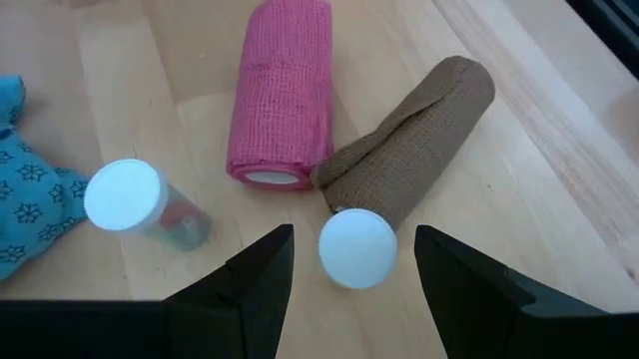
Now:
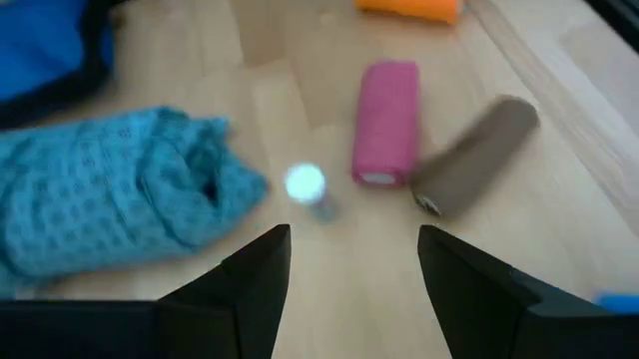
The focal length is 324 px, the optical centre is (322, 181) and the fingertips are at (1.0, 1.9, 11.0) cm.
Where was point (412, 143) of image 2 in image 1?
[322, 124]
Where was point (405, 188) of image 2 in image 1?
[314, 190]
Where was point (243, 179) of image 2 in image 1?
[32, 189]
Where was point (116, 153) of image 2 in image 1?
out of view
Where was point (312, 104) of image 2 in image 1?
[176, 67]
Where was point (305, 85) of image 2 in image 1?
[166, 38]
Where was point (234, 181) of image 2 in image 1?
[8, 194]
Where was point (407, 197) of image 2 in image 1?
[317, 203]
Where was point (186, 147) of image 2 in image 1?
out of view
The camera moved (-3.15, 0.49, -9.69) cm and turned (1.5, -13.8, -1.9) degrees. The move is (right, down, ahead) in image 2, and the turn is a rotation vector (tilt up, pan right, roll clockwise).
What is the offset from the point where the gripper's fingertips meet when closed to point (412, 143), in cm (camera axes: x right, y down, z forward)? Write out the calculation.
Match in image 1: (322, 124)
Lens distortion: small, but the parallax is too slight for a reliable depth
Depth by eye ~ 26.9 cm
Right of the camera = (x - centre x) * depth / focal length = (412 - 322) * 26.9 / 324 = 7.5 cm
Down from the camera = (y - centre y) * depth / focal length = (143 - 181) * 26.9 / 324 = -3.2 cm
Offset = (right, down, depth) - fingertips = (7.5, -3.2, 26.9) - (1.0, 1.9, 11.0) = (6.5, -5.1, 15.9) cm
If I closed now, would that point be between the fingertips? no
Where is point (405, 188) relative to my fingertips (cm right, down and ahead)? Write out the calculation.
Match in image 1: (314, 190)
Lens distortion: small
With the camera's turn undone = (314, 190) rotated by (-1.5, 13.8, 1.9) degrees = (393, 200)
Parallax in x = 393 - 405 = -12 px
Pixels from centre = 393 - 322 = 71 px
Depth = (focal length * move right - pixels from centre * move ahead) / parallax = (324 * (-3.15) - 71 * (-9.69)) / (-12) = (-1020.6 - (-687.99)) / (-12) = -332.61 / (-12) = 27.7 cm
Right of the camera = (x - centre x) * depth / focal length = (405 - 322) * 27.7 / 324 = 7.1 cm
Down from the camera = (y - centre y) * depth / focal length = (188 - 181) * 27.7 / 324 = 0.6 cm
Offset = (right, down, depth) - fingertips = (7.1, 0.6, 27.7) - (1.0, 1.9, 11.0) = (6.1, -1.3, 16.7) cm
If I closed now, would that point be between the fingertips? no
